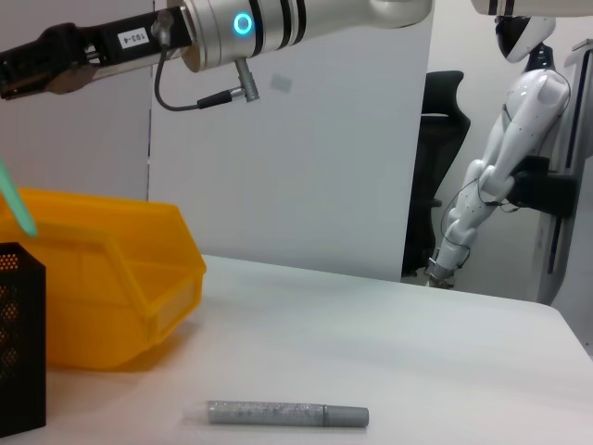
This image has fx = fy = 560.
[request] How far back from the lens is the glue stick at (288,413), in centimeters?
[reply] 39.5 cm.
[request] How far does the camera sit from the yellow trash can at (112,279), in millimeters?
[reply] 431 mm.
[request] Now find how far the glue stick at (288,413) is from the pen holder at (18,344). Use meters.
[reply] 0.181 m.
